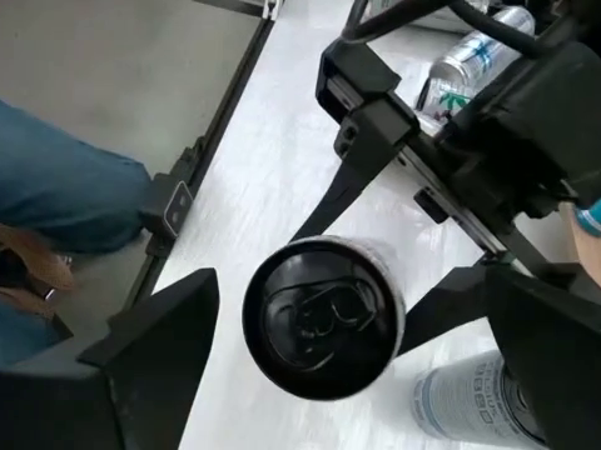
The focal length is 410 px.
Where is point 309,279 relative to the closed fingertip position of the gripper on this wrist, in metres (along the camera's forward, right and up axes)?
(0.031, -0.010, 0.000)

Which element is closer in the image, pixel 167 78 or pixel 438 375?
pixel 438 375

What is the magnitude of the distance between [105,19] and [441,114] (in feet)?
5.305

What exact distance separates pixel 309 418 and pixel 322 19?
0.497 m

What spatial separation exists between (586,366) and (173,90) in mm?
1568

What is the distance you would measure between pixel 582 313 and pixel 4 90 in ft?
5.823

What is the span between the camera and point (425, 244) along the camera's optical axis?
0.421 meters

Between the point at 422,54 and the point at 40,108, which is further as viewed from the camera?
the point at 40,108

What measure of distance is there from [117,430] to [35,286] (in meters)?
1.135

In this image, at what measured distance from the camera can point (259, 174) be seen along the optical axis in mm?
443

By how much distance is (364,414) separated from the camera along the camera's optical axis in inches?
13.61

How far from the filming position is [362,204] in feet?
1.430

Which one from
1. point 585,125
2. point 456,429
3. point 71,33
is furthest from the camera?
point 71,33

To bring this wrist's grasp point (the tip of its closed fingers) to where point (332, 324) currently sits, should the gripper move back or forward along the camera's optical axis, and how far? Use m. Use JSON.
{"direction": "forward", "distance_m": 0.026}

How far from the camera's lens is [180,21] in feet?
5.294

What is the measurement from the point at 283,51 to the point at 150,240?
29.9cm

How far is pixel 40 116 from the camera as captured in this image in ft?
4.504

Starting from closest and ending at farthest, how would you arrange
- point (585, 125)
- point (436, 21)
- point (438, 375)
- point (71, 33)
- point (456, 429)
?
point (585, 125) → point (456, 429) → point (438, 375) → point (436, 21) → point (71, 33)

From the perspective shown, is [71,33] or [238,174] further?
[71,33]

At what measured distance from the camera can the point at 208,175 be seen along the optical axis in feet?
1.434

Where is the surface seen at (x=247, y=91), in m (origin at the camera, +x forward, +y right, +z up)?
(0.492, -0.064, 0.161)

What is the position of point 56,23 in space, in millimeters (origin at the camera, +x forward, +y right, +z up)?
(1565, -929, 773)

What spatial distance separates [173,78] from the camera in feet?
4.891

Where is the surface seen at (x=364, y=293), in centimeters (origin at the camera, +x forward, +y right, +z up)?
(13.5, 2.2, -2.3)

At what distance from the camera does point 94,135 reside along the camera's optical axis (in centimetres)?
135.7

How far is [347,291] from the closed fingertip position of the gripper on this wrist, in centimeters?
2.9

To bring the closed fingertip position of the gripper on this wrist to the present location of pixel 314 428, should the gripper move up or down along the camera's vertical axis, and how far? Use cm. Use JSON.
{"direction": "down", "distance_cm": 15.2}
